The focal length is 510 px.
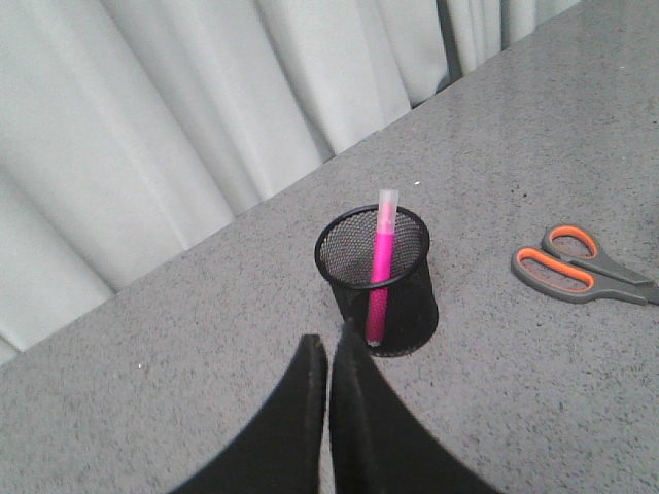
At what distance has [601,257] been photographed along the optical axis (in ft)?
1.402

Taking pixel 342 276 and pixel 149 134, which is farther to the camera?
pixel 149 134

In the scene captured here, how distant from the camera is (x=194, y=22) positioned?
1.519 ft

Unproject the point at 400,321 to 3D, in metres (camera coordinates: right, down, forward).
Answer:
(0.054, 0.074, 0.392)

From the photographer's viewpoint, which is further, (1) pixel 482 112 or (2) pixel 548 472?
(1) pixel 482 112

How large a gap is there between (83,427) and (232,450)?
44.0 centimetres

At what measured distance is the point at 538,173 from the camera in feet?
1.752

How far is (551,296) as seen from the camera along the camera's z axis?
423mm

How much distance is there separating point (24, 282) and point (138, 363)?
135mm

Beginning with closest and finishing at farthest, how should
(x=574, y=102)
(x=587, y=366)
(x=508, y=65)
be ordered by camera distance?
(x=587, y=366) < (x=574, y=102) < (x=508, y=65)

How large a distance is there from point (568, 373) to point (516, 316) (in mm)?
59

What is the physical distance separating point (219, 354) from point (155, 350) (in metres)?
0.067

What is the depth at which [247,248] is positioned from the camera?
0.556 metres

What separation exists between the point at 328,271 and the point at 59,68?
0.286 meters

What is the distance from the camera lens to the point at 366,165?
0.614m

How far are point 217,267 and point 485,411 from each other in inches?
12.03

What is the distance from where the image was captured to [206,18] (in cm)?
46.7

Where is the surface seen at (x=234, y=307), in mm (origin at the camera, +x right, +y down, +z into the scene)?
(-94, 79, 497)

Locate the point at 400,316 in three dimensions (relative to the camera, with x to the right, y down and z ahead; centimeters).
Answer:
(5.3, 6.9, 38.7)

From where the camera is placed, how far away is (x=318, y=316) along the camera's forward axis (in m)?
0.464

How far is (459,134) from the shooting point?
2.018 feet

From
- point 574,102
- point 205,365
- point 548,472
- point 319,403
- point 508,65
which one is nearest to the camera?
point 319,403

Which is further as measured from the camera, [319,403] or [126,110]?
[126,110]
